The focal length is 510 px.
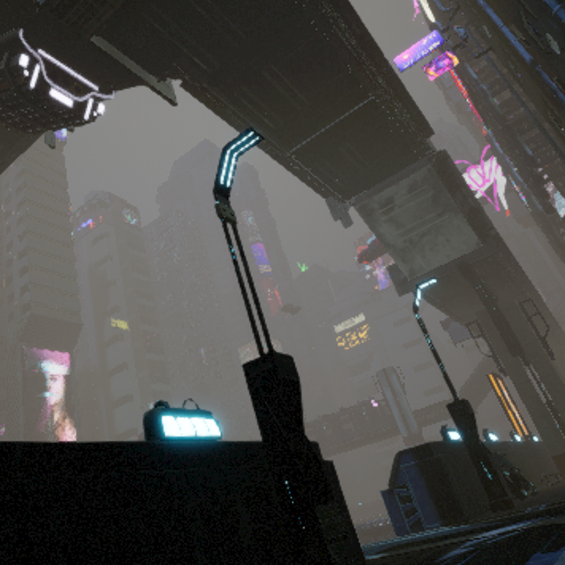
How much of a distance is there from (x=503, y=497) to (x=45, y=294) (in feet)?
219

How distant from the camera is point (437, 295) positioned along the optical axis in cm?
3384

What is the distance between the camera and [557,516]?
1007 centimetres

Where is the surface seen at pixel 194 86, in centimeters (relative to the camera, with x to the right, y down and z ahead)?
(-318, -706, 1748)

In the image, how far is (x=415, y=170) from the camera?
26.5 m

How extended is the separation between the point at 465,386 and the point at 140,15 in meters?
59.0

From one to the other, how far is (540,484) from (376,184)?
15499mm

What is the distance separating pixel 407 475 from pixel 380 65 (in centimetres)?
1425

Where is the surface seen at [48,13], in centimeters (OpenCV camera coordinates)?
(-618, -715, 1218)

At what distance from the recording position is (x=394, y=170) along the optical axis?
2506 centimetres

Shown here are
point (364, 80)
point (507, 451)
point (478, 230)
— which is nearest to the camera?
point (364, 80)

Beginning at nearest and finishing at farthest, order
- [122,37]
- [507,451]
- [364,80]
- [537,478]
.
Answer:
[122,37]
[364,80]
[507,451]
[537,478]

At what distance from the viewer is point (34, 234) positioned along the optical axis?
71.8 metres

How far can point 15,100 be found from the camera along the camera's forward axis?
14.7m

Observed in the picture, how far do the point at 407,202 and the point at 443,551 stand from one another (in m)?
20.8

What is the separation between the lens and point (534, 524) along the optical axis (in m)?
9.68

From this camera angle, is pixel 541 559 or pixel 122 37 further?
pixel 122 37

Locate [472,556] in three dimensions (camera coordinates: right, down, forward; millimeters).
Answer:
(2393, 3544, 7430)

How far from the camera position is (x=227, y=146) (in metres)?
8.89

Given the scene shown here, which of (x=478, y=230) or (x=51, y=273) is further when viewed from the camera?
(x=51, y=273)

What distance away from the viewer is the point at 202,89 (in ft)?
55.0

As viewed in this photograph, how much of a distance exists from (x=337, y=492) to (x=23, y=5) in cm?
1442

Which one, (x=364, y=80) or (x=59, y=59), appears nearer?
(x=59, y=59)
